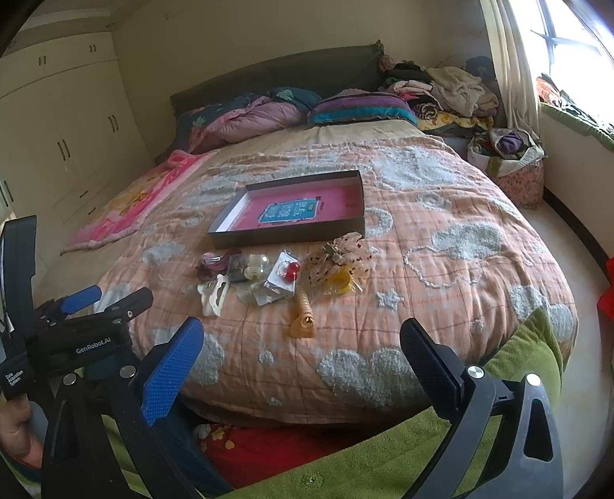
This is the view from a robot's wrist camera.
Q1. 90 cm — is pixel (x=330, y=116) closer than that to the camera? Return JSON.
A1. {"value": false}

Q2. I'd like to know how much farther pixel (x=333, y=111) is than pixel (x=447, y=235) from where the camera is. (Unit: cm) Roughly is fine. Return JSON.
A2. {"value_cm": 85}

Q3. Who is nearer to the camera, pixel (x=367, y=62) or pixel (x=383, y=184)? Return JSON.
A3. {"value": "pixel (x=383, y=184)"}

Q4. What distance separates pixel (x=477, y=289) from the camera? (Unit: cm) Roughly is fine. Return JSON.
A4. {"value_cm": 27}

Q5. what is distance of pixel (x=167, y=398) to the camera
(Unit: cm) Roughly is fine. Return JSON.
A5. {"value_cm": 7}

Q6. Can you measure pixel (x=167, y=398) to pixel (x=383, y=184)? (Unit: cm) Roughly is fine. Return JSON.
A6. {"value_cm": 57}

